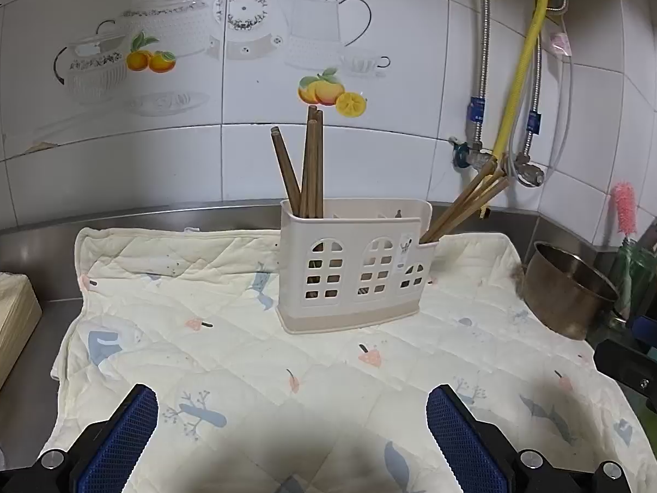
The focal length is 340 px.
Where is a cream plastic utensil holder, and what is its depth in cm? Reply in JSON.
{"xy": [357, 267], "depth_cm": 36.0}
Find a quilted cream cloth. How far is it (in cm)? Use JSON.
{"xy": [293, 466], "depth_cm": 24.8}
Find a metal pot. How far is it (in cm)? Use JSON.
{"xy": [562, 291], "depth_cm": 37.5}
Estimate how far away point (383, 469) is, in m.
0.25
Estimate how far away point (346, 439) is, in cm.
27.3
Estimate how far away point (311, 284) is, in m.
0.36
